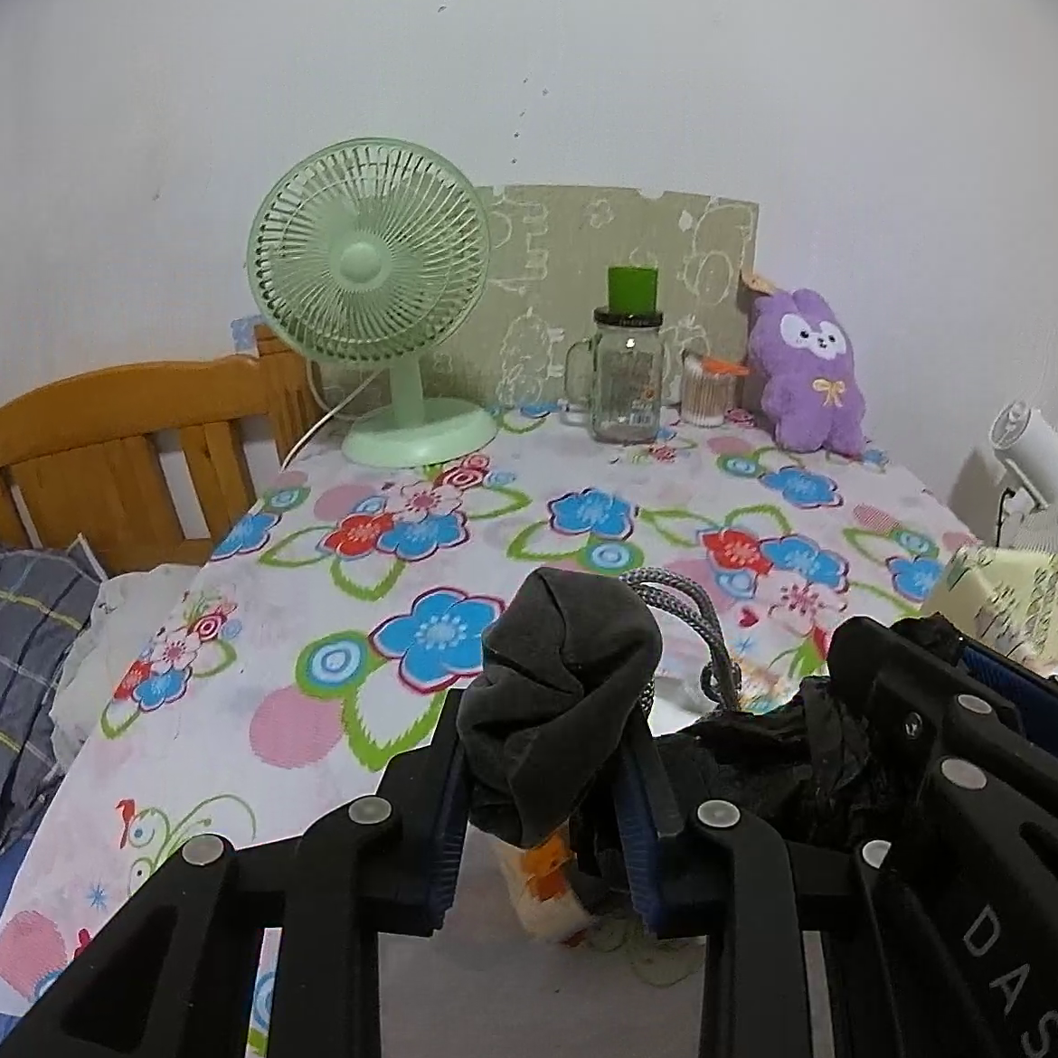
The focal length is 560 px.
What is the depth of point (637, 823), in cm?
8.1
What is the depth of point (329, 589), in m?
0.372
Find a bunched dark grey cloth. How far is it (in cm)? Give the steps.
Location: (560, 699)
Edges: (481, 671), (622, 740)
Size in the image = sqrt((622 - 481)^2 + (740 - 671)^2) = 157 px
Actual size: about 3.0 cm
Distance = focal length * actual size / size in the image = 560 * 3.0 / 157 = 10.7 cm
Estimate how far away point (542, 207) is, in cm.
55.8
